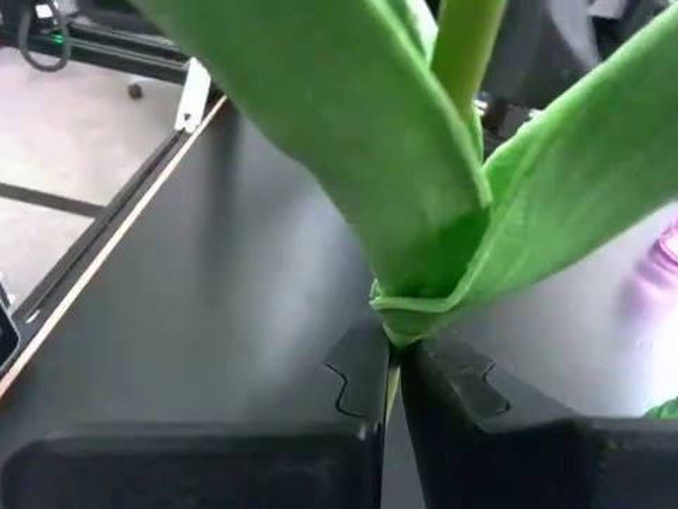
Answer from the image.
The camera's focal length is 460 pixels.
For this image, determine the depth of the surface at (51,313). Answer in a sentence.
Along the camera's viewing axis, the surface at (51,313) is 29.4 centimetres out.
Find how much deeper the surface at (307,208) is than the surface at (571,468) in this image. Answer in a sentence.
In this image, the surface at (307,208) is behind the surface at (571,468) by roughly 40.1 centimetres.
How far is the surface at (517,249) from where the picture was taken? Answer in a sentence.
Looking through the camera, the surface at (517,249) is about 7.8 centimetres away.
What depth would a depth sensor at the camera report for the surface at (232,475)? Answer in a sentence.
From the look of it, the surface at (232,475) is 3.6 centimetres from the camera.
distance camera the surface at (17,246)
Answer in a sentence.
The distance between the lens and the surface at (17,246) is 141.5 centimetres.
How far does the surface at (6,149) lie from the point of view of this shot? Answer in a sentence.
From the look of it, the surface at (6,149) is 178.4 centimetres from the camera.
